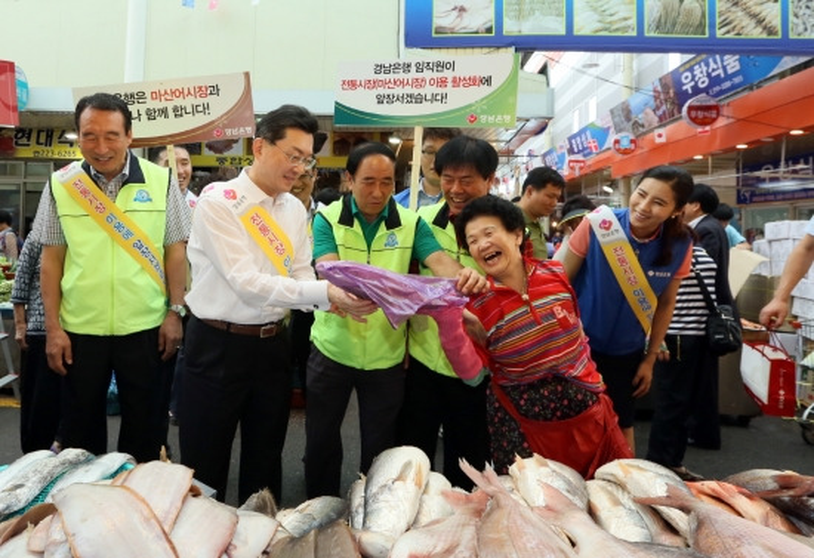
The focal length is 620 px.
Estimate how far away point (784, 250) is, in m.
7.148
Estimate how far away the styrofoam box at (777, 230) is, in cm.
729.5
